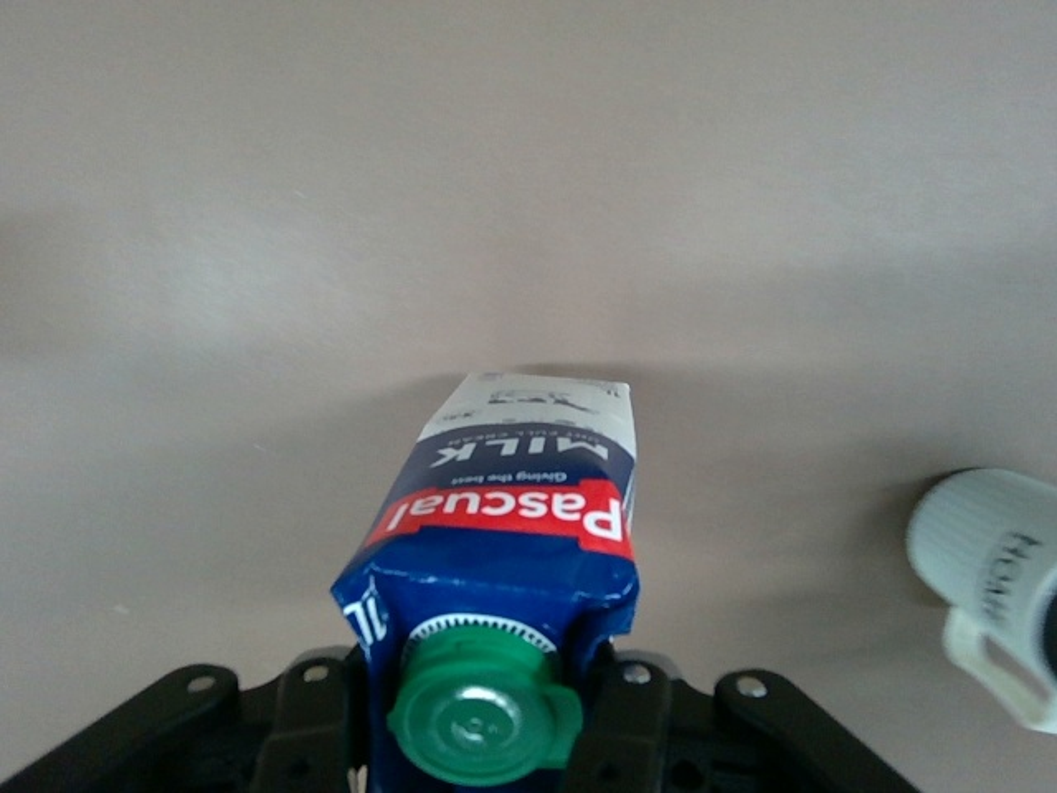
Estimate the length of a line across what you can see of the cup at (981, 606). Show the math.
Real size ≈ 10.8 cm
Edges: (981, 470), (981, 684)
Apparent size = 684 − 470 = 214 px
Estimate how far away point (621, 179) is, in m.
0.32
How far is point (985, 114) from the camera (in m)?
0.31
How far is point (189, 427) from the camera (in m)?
0.35
